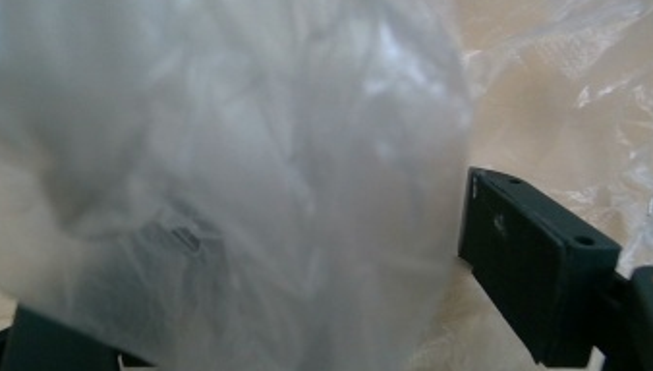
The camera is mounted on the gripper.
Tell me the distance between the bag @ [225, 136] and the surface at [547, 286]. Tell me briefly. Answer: Close to 72 mm.
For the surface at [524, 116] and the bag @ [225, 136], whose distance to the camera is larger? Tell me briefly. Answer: Probably the surface at [524, 116].
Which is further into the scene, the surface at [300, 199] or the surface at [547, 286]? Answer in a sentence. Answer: The surface at [300, 199] lies farther out.
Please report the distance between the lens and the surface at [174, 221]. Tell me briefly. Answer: Roughly 89 mm.
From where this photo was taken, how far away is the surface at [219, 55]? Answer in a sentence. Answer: It's about 115 mm away.
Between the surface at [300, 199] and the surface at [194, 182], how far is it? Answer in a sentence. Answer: The distance is about 24 mm.
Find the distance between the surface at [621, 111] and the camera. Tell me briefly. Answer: 144 mm from the camera.
